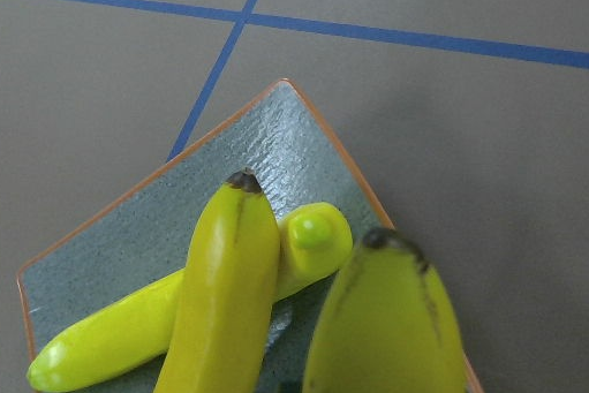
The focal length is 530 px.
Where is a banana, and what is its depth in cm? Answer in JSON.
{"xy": [385, 337], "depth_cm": 12.6}
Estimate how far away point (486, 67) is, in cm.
32.4
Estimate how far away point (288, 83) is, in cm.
29.9
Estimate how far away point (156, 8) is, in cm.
48.6
